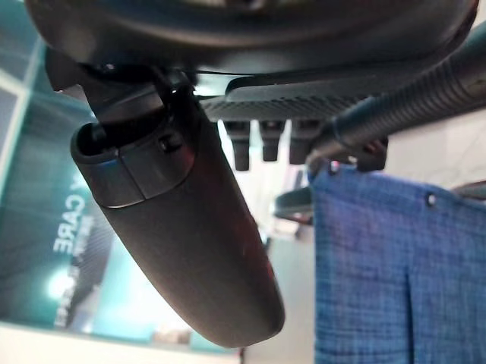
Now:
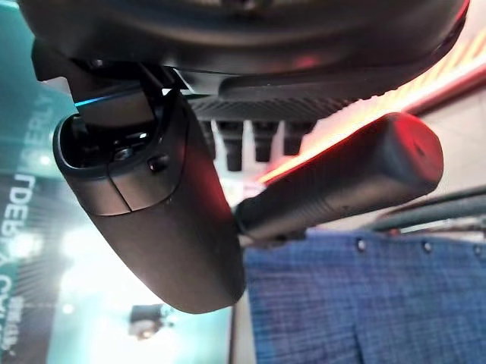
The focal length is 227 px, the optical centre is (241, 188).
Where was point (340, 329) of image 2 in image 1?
[393, 265]
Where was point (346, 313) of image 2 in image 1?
[402, 254]
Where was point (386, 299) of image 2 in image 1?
[445, 255]
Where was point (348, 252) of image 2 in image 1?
[416, 203]
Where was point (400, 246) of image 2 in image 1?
[472, 212]
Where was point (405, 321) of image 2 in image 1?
[459, 279]
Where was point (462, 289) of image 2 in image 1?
out of view
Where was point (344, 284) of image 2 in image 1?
[405, 229]
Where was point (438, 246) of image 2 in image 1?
out of view
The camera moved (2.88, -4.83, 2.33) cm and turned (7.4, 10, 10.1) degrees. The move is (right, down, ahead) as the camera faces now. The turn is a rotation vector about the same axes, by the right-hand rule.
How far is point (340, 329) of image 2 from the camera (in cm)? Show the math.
Match in image 1: (393, 265)
Lens distortion: small
Corrected for the turn = (393, 265) rotated by (-7.4, -10, -10.1) degrees = (359, 266)
Shift in y = 266 - 329 = -63 px
Pixels from centre = 266 - 188 = 78 px
Depth = (focal length * move down - pixels from centre * move ahead) / shift = (227 * (-4.83) - 78 * 2.33) / (-63) = (-1096.41 - 181.74) / (-63) = -1278.15 / (-63) = 20.3 cm
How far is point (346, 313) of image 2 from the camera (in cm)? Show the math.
Match in image 1: (402, 254)
Lens distortion: small
Corrected for the turn = (402, 254) rotated by (-7.4, -10, -10.1) degrees = (364, 254)
Shift in y = 254 - 313 = -59 px
Pixels from centre = 254 - 188 = 66 px
Depth = (focal length * move down - pixels from centre * move ahead) / shift = (227 * (-4.83) - 66 * 2.33) / (-59) = (-1096.41 - 153.78) / (-59) = -1250.19 / (-59) = 21.2 cm
